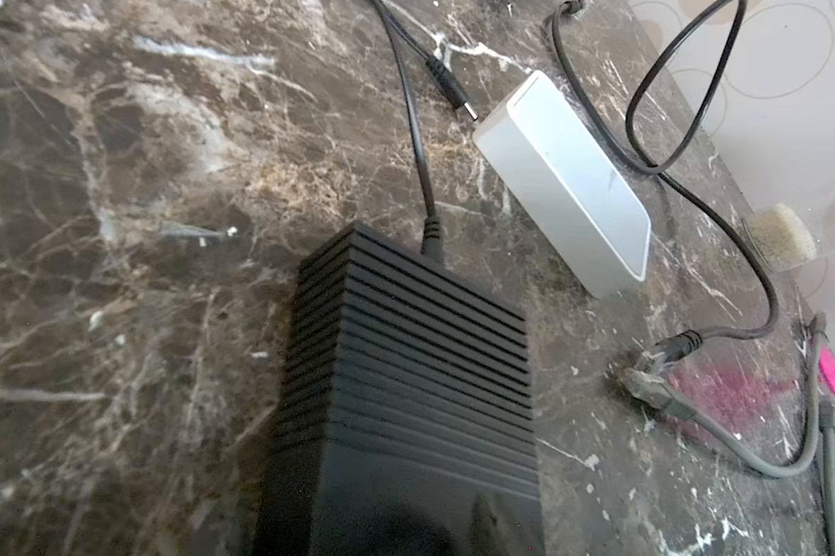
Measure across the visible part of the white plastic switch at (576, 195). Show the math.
Physical size ≈ 10.3 cm
Edge pixels: (504, 100), (641, 281)
Apparent size = √((641 - 504)² + (281 - 100)²) = 227 px
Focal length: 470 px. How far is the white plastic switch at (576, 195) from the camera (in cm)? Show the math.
Depth = focal length × physical size / apparent size = 470 × 10.3 / 227 = 21.3 cm
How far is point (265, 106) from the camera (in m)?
0.155
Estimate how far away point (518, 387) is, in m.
0.128
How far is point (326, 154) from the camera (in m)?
0.163
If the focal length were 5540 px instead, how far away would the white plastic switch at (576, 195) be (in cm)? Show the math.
Depth = focal length × physical size / apparent size = 5540 × 10.3 / 227 = 251.4 cm
